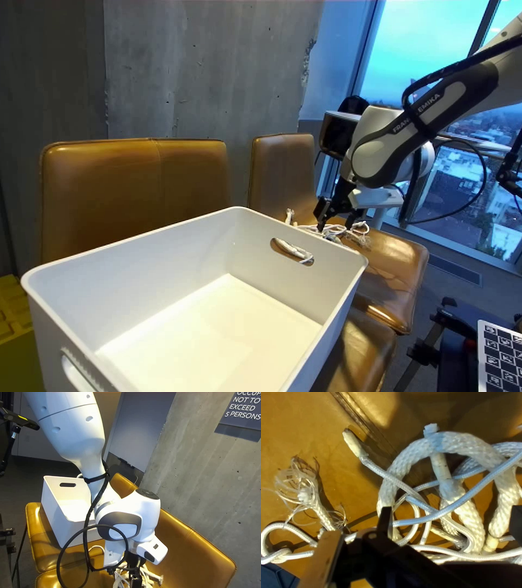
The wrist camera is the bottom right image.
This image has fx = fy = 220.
* **the thick braid near (507,503) depth from viewpoint:** 193 mm
* **line length the thick braid near (507,503) to the point at (408,462):** 100 mm
* **farther-by the point at (408,462) vs the point at (521,537):** 58 mm
* **Distance (the point at (521,537), the point at (282,496)):** 232 mm
* **direct distance the point at (274,417)–the point at (315,545):** 149 mm
* **farther of the point at (326,412) and the point at (282,496):** The point at (282,496)
* **viewer distance to the point at (333,405):** 195 mm
* **the point at (315,545) or the point at (274,417) in front:** The point at (274,417)
